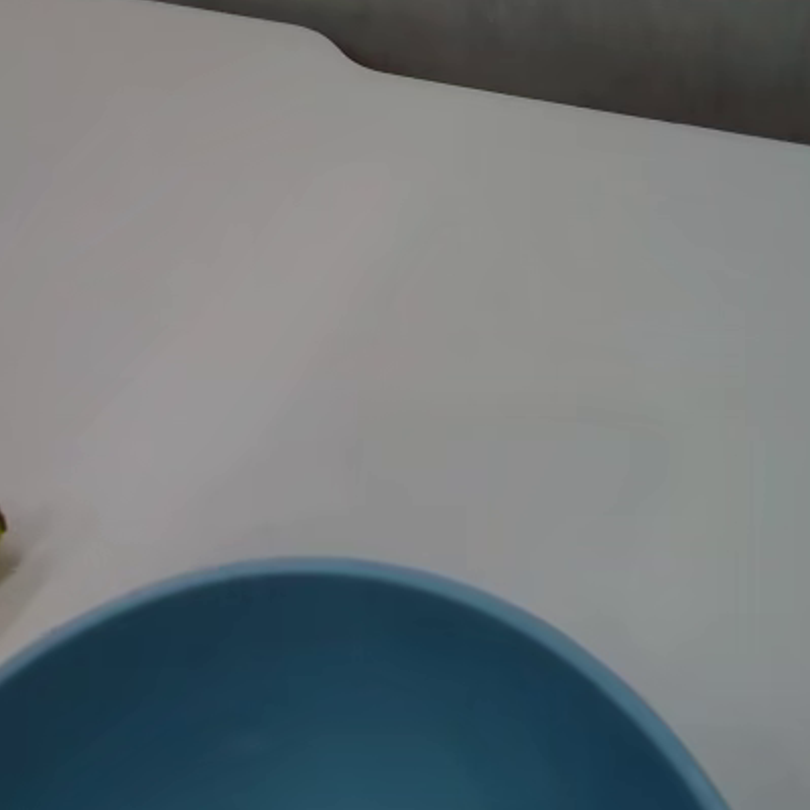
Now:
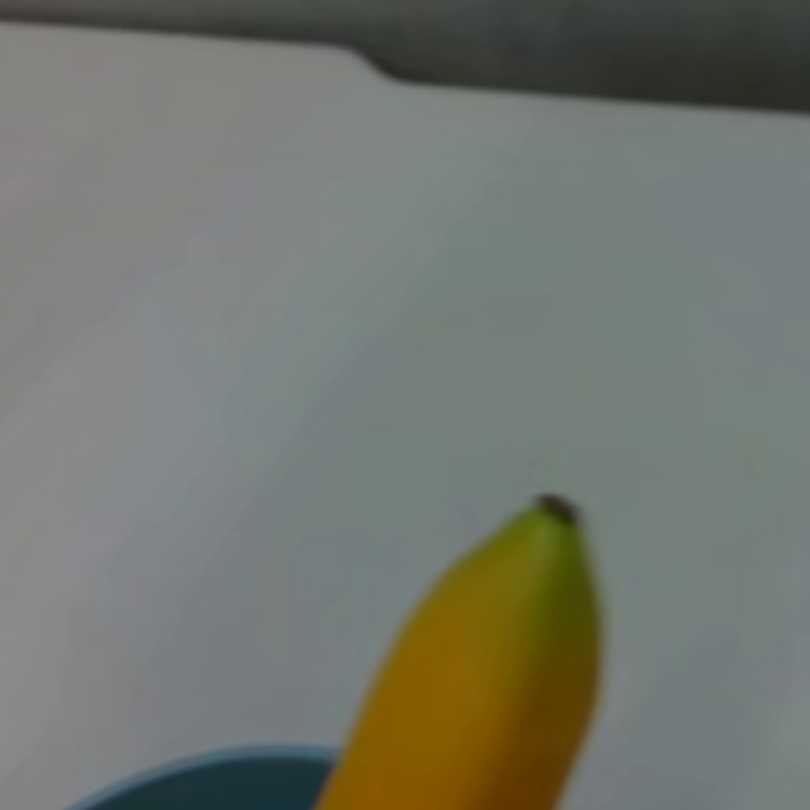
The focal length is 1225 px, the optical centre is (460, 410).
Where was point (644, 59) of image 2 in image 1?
[617, 70]
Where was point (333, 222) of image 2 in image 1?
[295, 212]
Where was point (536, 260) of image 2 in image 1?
[503, 269]
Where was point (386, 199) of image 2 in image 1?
[351, 193]
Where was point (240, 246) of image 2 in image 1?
[197, 230]
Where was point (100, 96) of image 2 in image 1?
[51, 58]
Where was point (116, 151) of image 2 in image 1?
[68, 118]
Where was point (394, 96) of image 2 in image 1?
[361, 85]
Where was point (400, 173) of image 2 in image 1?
[366, 166]
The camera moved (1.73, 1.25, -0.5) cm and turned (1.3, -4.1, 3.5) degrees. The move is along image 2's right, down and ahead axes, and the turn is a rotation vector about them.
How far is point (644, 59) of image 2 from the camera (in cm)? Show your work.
Match in image 1: (617, 70)
Lens distortion: small
Without the rotation = (617, 70) rotated by (-1.3, 4.1, -3.5) degrees = (685, 84)
Disparity in x = 685 - 644 = 41 px
Pixels from centre = 685 - 460 = 225 px
Depth = (focal length * move right - pixels from centre * move ahead) / disparity = (1225 * 1.73 - 225 * (-0.5)) / 41 = (2119.25 - (-112.5)) / 41 = 2231.75 / 41 = 54.4 cm
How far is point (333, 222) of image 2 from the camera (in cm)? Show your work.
Match in image 1: (295, 212)
Lens distortion: small
Without the rotation = (295, 212) rotated by (-1.3, 4.1, -3.5) degrees = (373, 249)
Disparity in x = 373 - 333 = 40 px
Pixels from centre = 373 - 460 = -87 px
Depth = (focal length * move right - pixels from centre * move ahead) / disparity = (1225 * 1.73 - (-87) * (-0.5)) / 40 = (2119.25 - 43.5) / 40 = 2075.75 / 40 = 51.9 cm
